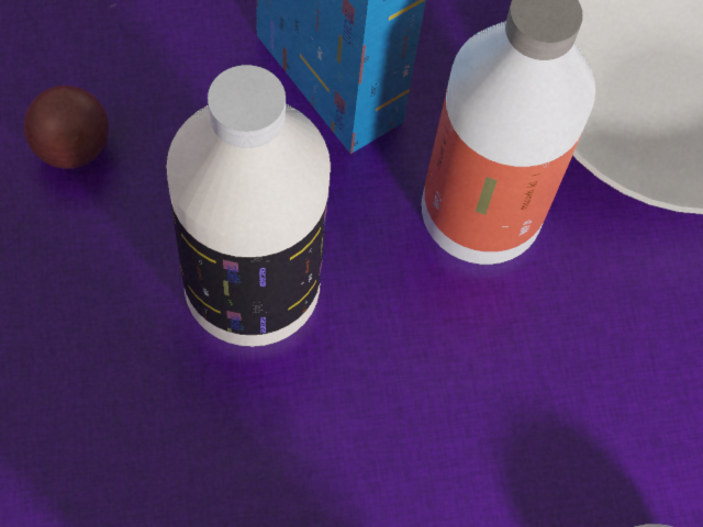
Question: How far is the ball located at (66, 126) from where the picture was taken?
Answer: About 65.5 centimetres from the camera.

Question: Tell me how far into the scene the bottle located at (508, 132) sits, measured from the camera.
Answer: Somewhere near 56.5 centimetres.

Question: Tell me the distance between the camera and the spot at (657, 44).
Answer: Roughly 74.0 centimetres.

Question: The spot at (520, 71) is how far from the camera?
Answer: Approximately 54.8 centimetres.

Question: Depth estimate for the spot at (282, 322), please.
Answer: 63.6 centimetres or so.

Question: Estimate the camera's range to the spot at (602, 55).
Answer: 73.3 centimetres from the camera.

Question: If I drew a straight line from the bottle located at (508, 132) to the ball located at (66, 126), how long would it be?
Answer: Somewhere around 22.9 centimetres.

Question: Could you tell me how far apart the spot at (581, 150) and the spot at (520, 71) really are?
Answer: Roughly 15.0 centimetres.

